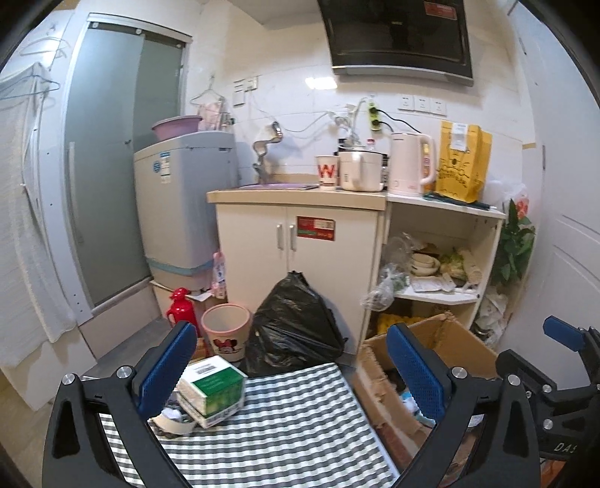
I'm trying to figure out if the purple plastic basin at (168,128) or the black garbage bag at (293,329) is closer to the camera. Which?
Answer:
The black garbage bag
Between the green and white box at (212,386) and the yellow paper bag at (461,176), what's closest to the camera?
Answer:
The green and white box
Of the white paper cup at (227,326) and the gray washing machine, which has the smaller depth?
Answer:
The gray washing machine
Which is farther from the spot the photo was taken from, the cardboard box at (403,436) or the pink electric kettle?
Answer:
The pink electric kettle
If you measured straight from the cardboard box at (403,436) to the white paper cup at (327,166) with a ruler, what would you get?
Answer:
79.1 centimeters
